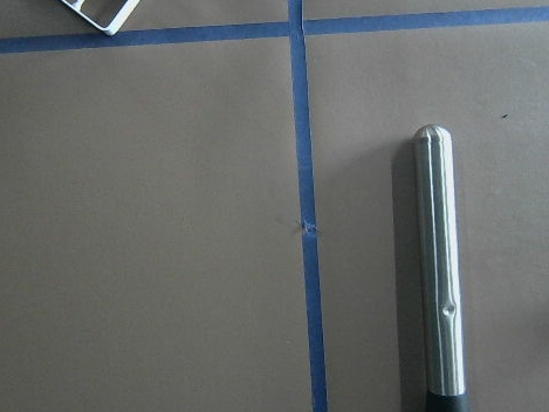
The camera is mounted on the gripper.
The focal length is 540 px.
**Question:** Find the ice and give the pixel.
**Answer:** not visible

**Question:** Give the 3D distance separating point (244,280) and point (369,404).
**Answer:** 12.0 cm

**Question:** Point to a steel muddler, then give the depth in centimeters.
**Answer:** (440,286), 35.3 cm

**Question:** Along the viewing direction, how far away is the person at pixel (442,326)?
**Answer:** not found

